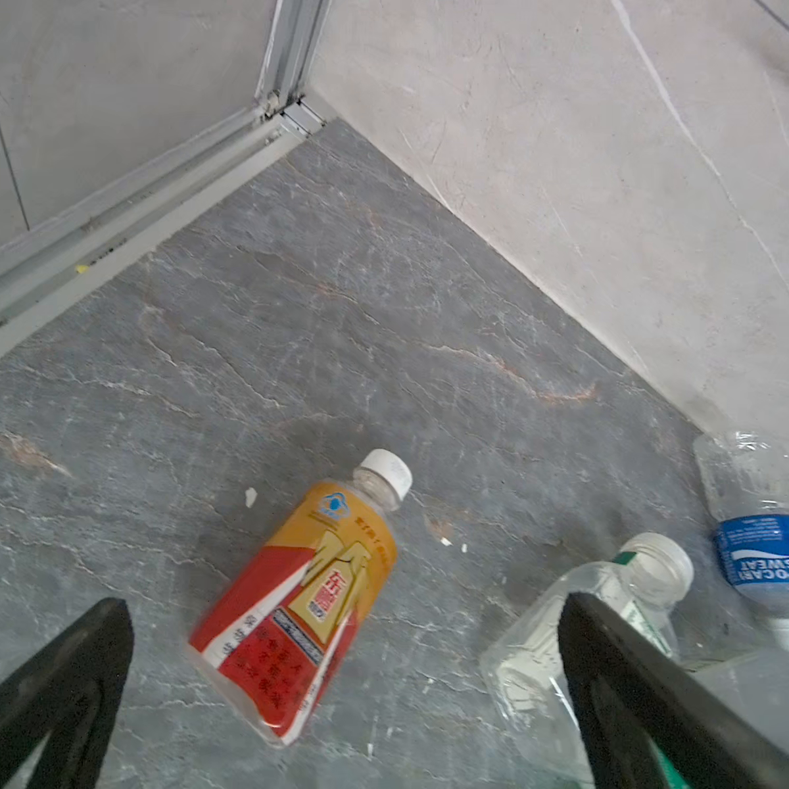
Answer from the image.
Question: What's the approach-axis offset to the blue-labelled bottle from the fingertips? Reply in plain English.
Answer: 176 millimetres along the approach axis.

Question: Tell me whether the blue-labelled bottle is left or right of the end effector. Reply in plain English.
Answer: Right.

